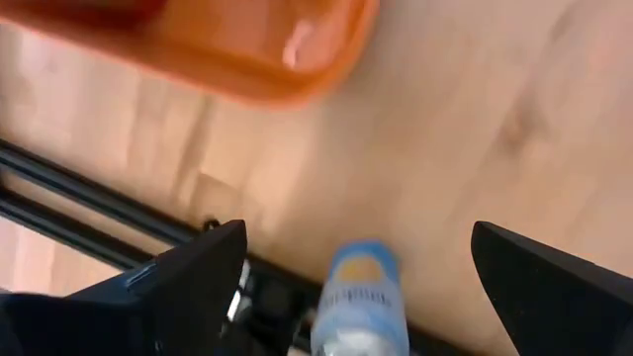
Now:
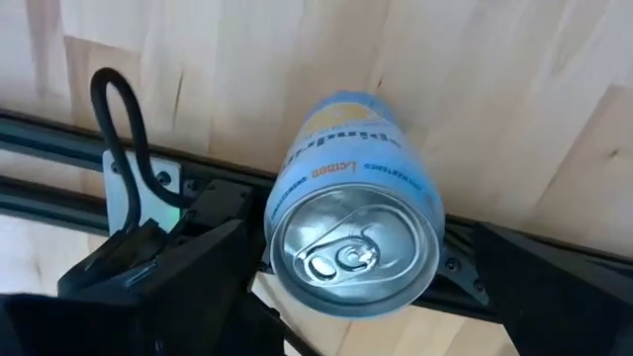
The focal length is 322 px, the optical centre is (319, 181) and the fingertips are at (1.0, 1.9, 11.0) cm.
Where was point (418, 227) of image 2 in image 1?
out of view
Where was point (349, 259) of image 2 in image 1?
out of view
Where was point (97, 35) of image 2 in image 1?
[218, 174]
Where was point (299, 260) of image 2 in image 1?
out of view
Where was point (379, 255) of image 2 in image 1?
out of view
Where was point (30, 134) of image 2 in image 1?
[157, 226]
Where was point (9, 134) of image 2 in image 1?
[144, 223]
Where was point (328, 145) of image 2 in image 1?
[356, 304]
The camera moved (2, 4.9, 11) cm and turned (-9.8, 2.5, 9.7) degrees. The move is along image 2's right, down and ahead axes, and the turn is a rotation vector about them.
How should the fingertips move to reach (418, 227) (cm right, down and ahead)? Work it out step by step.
In image 1: out of view, so can't triangulate
Depth by eye ≈ 9.7 cm
Right of the camera = (x - centre x) × depth / focal length = (418 - 319) × 9.7 / 322 = 3.0 cm
Down from the camera = (y - centre y) × depth / focal length = (227 - 181) × 9.7 / 322 = 1.4 cm
Offset = (right, down, depth) - fingertips = (3.0, 1.4, 9.7) - (1.0, 1.9, 11.0) = (2.0, -0.5, -1.3) cm
If I closed now, would that point be between the fingertips? maybe
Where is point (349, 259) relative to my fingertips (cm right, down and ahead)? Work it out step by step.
In image 1: out of view, so can't triangulate
Depth by eye ≈ 10.1 cm
Right of the camera = (x - centre x) × depth / focal length = (349 - 319) × 10.1 / 322 = 0.9 cm
Down from the camera = (y - centre y) × depth / focal length = (259 - 181) × 10.1 / 322 = 2.4 cm
Offset = (right, down, depth) - fingertips = (0.9, 2.4, 10.1) - (1.0, 1.9, 11.0) = (-0.1, 0.5, -0.9) cm
If I closed now, would that point be between the fingertips? yes
